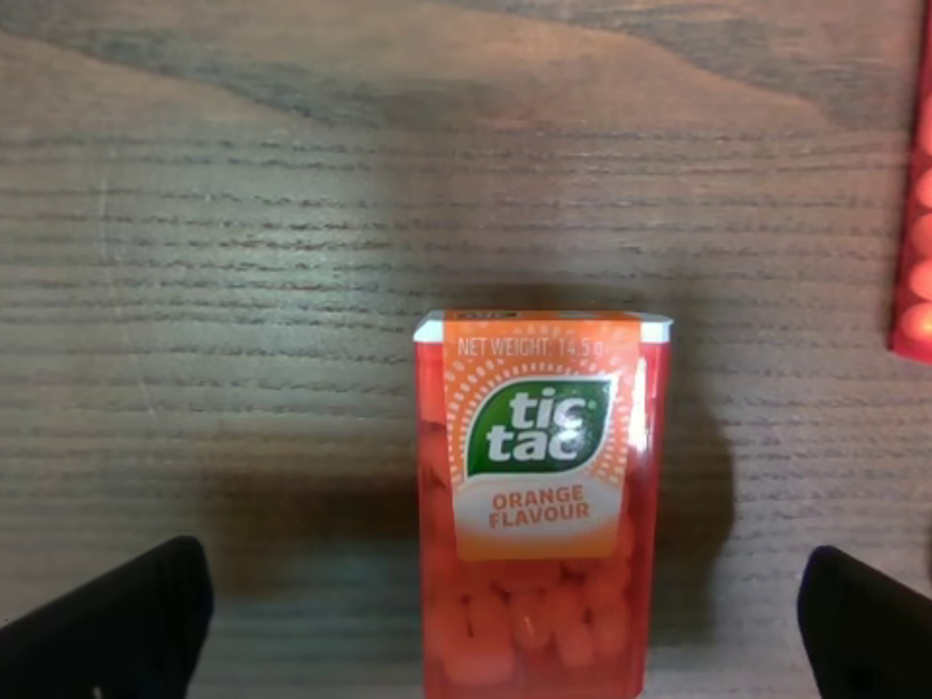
Figure out the distance from the fingertips to the small orange plastic candy box @ (540, 381). Give it in metres.
0.032

